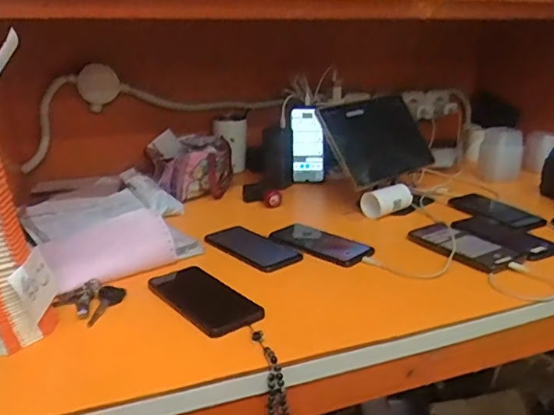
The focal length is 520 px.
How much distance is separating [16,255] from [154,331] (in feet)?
0.570

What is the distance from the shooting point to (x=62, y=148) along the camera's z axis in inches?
45.67

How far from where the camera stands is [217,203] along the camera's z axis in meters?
1.027

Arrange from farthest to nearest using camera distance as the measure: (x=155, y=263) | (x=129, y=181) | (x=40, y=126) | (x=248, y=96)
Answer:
(x=248, y=96) > (x=40, y=126) > (x=129, y=181) > (x=155, y=263)

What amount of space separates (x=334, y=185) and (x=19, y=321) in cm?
75.9

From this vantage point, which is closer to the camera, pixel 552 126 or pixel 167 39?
pixel 167 39

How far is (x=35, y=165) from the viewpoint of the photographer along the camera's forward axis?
115.4cm

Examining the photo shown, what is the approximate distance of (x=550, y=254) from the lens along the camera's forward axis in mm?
769

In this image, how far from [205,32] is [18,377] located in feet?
2.681

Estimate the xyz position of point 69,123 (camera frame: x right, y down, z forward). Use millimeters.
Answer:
(-452, -183, 1135)

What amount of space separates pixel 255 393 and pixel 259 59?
81.2 centimetres

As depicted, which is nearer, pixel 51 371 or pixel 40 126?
pixel 51 371

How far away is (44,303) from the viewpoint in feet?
1.908

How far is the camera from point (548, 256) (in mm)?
767

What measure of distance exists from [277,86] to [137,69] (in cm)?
33.6

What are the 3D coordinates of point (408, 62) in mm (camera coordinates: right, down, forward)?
(352, -391, 1389)

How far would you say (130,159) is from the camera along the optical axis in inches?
48.08

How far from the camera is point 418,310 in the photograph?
696 millimetres

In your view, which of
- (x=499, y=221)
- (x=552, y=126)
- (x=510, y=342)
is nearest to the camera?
(x=510, y=342)

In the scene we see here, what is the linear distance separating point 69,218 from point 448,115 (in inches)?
38.55

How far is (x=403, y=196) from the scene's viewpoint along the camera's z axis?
3.128ft

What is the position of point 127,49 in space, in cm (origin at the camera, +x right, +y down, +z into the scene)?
(-34.0, -36.1, 118.5)

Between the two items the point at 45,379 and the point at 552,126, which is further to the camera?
the point at 552,126
